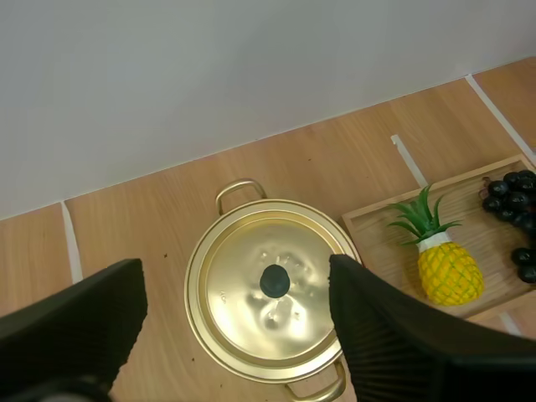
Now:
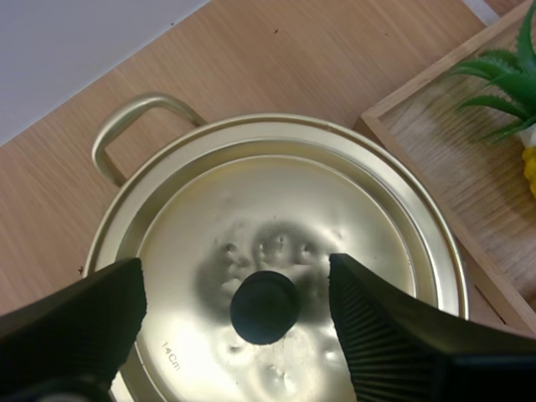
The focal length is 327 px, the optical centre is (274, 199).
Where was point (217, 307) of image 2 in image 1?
[251, 278]
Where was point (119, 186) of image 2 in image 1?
[220, 214]
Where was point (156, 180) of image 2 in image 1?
[239, 215]
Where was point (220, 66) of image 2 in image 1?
[275, 169]
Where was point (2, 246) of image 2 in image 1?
[127, 229]
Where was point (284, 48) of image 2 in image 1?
[312, 169]
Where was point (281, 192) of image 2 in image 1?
[293, 237]
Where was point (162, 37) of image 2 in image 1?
[249, 145]
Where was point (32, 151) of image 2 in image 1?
[160, 183]
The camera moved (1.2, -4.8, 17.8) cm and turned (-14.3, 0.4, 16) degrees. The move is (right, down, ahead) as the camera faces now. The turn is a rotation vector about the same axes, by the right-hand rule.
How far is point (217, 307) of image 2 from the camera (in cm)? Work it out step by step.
Match in image 1: (251, 278)
Lens distortion: small
Corrected for the turn = (251, 278) rotated by (14.3, -0.4, -16) degrees = (260, 199)
Disparity in y = 199 - 307 = -108 px
Pixels from centre = 199 - 199 = 0 px
Depth = (focal length * move down - pixels from centre * move ahead) / disparity = (327 * (-4.8) - 0 * 17.8) / (-108) = (-1569.6 - 0) / (-108) = -1569.6 / (-108) = 14.5 cm
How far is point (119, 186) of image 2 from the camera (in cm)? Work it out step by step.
Match in image 1: (220, 214)
Lens distortion: small
Corrected for the turn = (220, 214) rotated by (14.3, -0.4, -16) degrees = (212, 148)
Disparity in x = 212 - 119 = 93 px
Pixels from centre = 212 - 274 = -62 px
Depth = (focal length * move right - pixels from centre * move ahead) / disparity = (327 * 1.2 - (-62) * 17.8) / 93 = (392.4 - (-1103.6)) / 93 = 1496 / 93 = 16.1 cm
